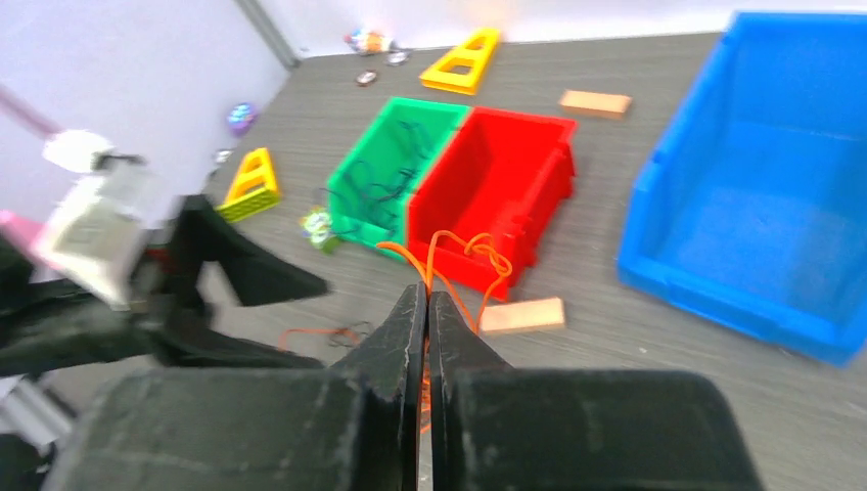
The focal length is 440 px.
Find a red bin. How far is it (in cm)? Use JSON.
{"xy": [495, 188], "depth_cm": 51.3}
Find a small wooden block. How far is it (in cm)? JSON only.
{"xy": [537, 314], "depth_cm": 39.7}
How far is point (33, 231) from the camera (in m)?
0.52
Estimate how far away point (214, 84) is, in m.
0.82
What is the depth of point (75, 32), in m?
0.63
